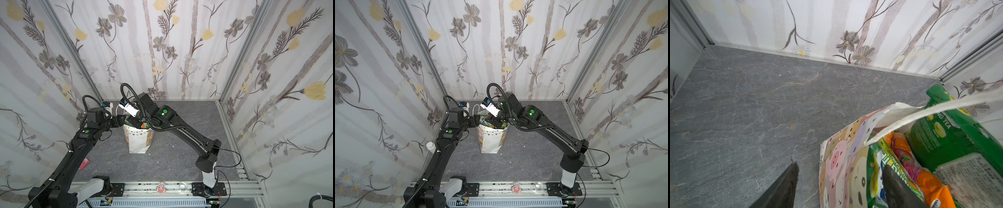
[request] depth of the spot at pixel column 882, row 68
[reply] Somewhere near 24 in.
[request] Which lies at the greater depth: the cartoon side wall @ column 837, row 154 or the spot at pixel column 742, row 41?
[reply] Farther: the spot at pixel column 742, row 41
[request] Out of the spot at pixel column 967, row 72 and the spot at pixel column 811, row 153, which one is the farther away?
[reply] The spot at pixel column 967, row 72 is the farther one.
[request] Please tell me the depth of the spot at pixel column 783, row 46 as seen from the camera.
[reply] Maybe 18 in.
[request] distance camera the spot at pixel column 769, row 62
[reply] Close to 17 in.
